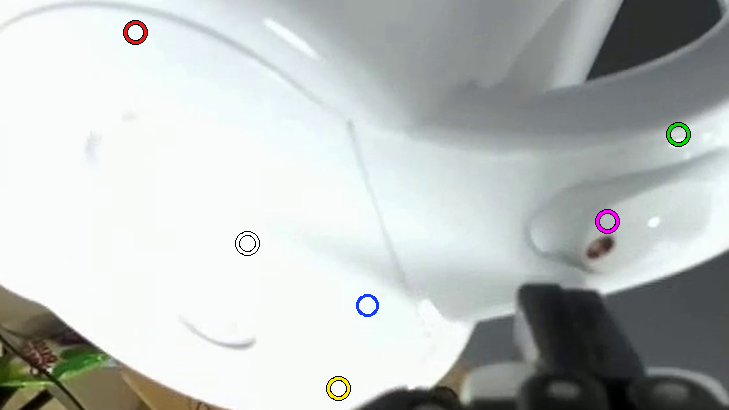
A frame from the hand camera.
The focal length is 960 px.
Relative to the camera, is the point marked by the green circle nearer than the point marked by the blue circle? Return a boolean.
true

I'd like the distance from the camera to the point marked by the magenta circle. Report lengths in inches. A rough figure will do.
Maybe 6 in.

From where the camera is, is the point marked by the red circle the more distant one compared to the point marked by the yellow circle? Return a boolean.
false

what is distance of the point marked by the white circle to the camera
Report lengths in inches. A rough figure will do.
Roughly 7 in from the viewpoint.

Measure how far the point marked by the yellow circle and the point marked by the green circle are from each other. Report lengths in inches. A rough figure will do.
About 3 in apart.

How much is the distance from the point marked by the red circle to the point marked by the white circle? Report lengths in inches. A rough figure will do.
They're about 2 in apart.

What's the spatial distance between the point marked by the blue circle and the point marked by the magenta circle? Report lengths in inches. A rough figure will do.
Roughly 2 in.

